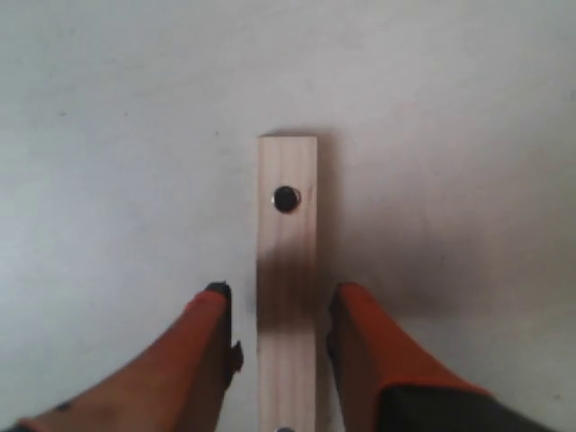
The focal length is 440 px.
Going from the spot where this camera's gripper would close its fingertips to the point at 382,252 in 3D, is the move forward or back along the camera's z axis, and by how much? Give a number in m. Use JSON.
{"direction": "forward", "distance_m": 0.020}

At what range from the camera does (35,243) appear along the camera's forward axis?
146mm

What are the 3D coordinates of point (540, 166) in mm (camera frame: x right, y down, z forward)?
(75, -9, 133)

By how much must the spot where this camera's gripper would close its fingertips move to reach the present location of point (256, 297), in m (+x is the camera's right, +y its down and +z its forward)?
(-0.009, 0.000, 0.023)

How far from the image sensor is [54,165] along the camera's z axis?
141 millimetres

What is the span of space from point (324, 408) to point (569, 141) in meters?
0.113

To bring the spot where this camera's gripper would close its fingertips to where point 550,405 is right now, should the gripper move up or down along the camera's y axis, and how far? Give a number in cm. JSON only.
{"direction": "down", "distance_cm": 3.6}

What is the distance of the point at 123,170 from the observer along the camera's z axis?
141 mm

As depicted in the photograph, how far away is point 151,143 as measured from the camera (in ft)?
0.455

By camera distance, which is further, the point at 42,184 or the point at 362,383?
the point at 42,184

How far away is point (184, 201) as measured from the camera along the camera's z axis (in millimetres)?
141

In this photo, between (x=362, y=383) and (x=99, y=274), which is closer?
(x=362, y=383)

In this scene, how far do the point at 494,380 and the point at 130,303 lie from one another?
12.1cm

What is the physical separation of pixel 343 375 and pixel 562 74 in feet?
0.343

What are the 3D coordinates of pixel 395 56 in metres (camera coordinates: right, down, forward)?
(0.032, -0.041, 0.131)

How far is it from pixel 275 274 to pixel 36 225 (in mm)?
80

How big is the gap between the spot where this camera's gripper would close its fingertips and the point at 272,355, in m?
0.023

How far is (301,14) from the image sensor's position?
13.1 centimetres

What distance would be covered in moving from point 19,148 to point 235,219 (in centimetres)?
7.2

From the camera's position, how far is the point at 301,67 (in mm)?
133

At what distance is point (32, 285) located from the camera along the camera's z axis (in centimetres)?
14.8

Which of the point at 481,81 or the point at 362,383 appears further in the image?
the point at 481,81

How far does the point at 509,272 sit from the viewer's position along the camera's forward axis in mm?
139

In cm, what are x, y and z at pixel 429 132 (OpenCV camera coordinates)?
(4.3, -1.9, 13.4)

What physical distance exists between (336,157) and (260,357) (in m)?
0.066
